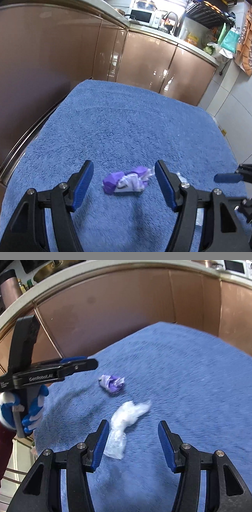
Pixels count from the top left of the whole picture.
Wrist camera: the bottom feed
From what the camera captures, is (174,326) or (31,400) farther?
(174,326)

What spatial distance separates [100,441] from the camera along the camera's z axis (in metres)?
0.08

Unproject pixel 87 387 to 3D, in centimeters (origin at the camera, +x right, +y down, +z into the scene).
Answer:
(-9.8, 0.2, 29.2)

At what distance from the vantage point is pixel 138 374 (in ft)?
0.90

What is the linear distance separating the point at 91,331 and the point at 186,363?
1.160 ft

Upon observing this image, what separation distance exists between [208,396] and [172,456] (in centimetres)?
17.7

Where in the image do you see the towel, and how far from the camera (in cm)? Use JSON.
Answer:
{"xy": [199, 380], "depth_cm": 21.7}

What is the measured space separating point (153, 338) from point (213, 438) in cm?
34.0

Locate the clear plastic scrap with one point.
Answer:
(123, 425)

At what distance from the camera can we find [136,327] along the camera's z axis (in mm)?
482

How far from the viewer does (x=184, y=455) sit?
6.4 cm

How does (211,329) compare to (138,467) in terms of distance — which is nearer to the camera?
(138,467)

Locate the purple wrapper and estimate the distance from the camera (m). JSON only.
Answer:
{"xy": [112, 383], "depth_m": 0.239}

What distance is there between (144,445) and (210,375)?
0.20m

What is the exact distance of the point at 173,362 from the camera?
27.1cm

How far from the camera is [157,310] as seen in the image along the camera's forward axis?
46.1cm

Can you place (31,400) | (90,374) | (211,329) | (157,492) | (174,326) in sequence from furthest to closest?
(211,329)
(174,326)
(90,374)
(31,400)
(157,492)

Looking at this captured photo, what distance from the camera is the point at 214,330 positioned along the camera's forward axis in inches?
28.77

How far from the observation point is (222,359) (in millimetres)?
231

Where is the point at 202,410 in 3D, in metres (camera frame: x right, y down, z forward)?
(0.131, 0.042, 0.173)
